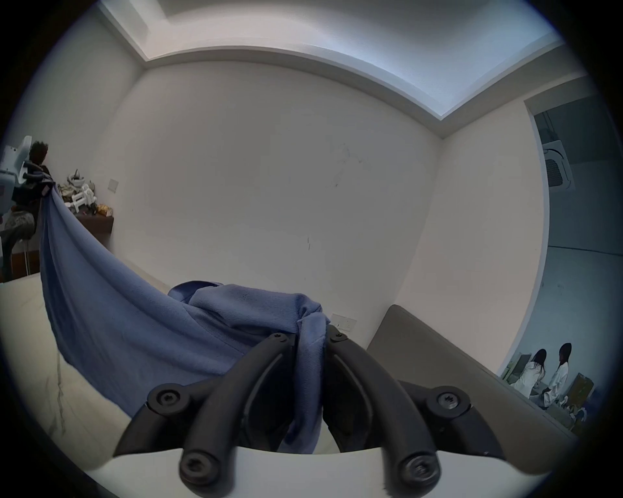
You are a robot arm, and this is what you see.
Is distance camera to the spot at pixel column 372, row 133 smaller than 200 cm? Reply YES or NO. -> YES
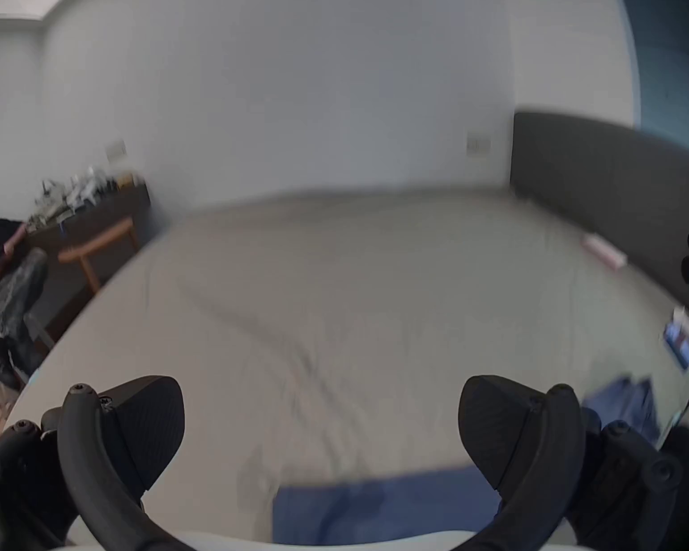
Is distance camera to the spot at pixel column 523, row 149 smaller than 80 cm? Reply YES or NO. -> NO
